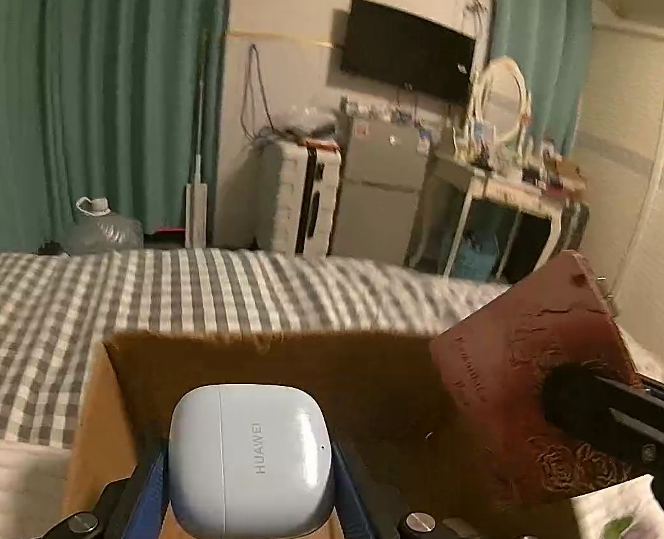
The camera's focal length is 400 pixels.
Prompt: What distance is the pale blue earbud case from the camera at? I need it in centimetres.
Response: 8.9 centimetres

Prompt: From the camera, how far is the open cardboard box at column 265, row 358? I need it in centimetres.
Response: 18.4 centimetres

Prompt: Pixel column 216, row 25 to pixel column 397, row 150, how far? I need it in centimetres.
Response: 106.2 centimetres

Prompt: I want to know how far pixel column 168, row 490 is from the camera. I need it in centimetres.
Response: 9.1 centimetres

